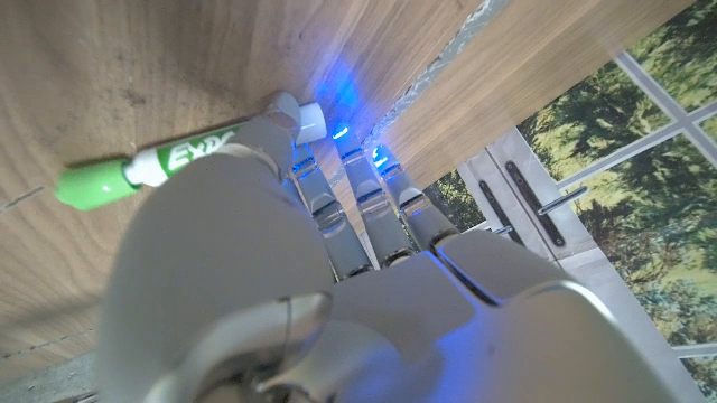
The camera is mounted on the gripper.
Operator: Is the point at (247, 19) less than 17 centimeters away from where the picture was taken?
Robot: yes
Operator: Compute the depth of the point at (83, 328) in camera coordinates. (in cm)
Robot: About 20.7 centimeters from the camera.
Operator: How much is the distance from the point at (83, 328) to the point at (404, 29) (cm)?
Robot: My estimate is 30.8 centimeters.
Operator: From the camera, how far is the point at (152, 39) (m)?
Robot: It's roughly 0.066 meters from the lens.
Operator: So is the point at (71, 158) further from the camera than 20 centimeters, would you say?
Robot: no
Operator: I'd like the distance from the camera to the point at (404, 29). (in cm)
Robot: Its depth is about 9.6 centimeters.
